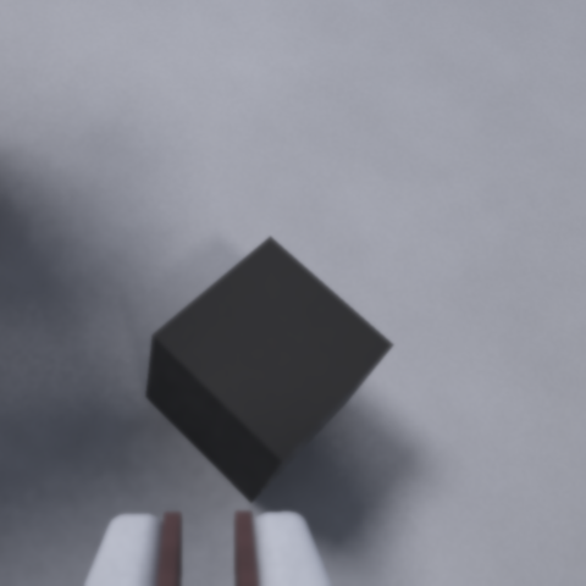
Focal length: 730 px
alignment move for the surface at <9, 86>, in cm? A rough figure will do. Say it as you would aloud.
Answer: left four centimetres; up five centimetres
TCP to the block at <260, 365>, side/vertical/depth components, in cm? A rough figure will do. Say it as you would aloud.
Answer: right one centimetre; up one centimetre; forward two centimetres
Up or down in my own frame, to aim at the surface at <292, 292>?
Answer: up
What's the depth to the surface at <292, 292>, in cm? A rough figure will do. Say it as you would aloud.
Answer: eleven centimetres
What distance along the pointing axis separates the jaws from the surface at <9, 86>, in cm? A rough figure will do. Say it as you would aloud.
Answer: nine centimetres
